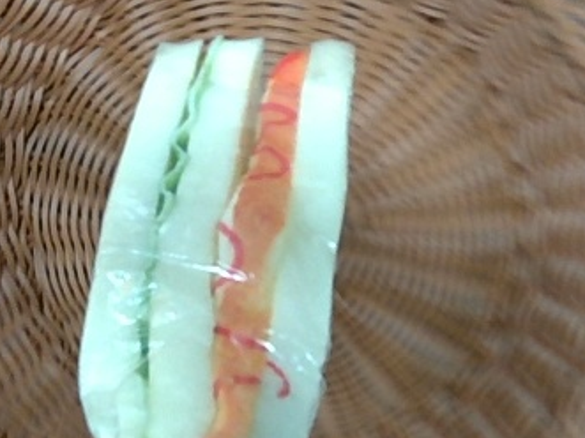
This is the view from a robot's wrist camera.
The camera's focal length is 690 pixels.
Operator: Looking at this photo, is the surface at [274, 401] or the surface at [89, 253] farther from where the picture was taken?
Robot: The surface at [89, 253]
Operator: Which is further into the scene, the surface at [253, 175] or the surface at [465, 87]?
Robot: The surface at [465, 87]
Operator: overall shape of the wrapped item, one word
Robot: Rectangular
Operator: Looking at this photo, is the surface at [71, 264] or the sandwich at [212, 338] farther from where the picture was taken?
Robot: The surface at [71, 264]
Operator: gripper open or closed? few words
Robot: Can't tell, gripper not visible
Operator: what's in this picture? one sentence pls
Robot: A plastic-wrapped toy-like sandwich with white layers and green and orange fillings, against a brown woven wicker surface.
